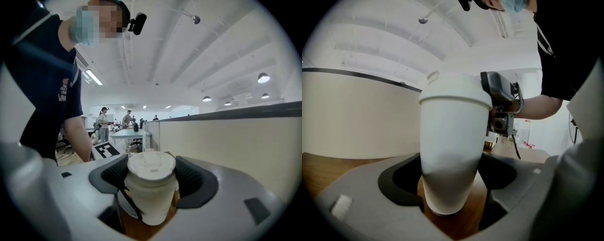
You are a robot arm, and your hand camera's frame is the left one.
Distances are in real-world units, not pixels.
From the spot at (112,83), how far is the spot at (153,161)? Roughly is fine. About 494 centimetres.
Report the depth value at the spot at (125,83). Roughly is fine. About 394 centimetres.
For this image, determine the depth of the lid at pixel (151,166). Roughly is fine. About 8 centimetres.
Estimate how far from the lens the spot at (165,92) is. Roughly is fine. About 428 centimetres.
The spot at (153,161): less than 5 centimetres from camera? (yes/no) No.
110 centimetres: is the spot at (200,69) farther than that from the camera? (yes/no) Yes.
